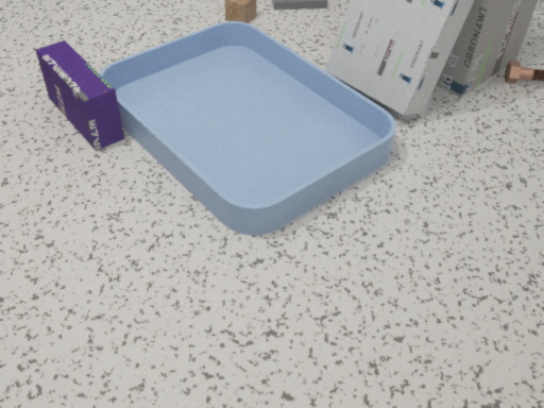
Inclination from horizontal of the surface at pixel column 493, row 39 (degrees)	90 degrees
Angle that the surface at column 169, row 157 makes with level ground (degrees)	89 degrees
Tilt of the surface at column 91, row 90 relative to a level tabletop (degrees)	1 degree
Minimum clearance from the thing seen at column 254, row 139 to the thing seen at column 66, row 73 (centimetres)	0.6 centimeters
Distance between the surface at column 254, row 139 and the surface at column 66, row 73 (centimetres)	16.3 centimeters
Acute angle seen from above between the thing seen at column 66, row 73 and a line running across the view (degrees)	52 degrees
